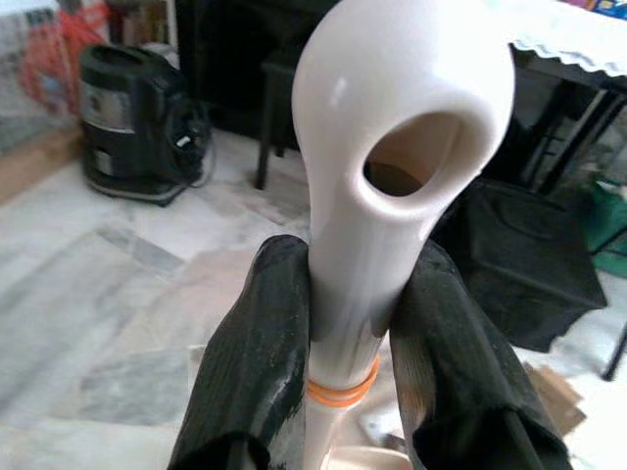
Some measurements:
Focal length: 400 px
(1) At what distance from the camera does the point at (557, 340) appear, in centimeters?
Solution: Estimated at 120.7 centimeters.
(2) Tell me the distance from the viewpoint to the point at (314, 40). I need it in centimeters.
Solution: 6.4 centimeters from the camera.
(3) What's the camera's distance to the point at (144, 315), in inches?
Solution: Roughly 38.7 inches.
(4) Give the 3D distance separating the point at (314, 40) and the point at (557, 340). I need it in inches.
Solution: ~55.2 inches
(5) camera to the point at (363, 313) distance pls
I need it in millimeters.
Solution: 82 millimeters.
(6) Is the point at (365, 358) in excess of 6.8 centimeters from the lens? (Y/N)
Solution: Y
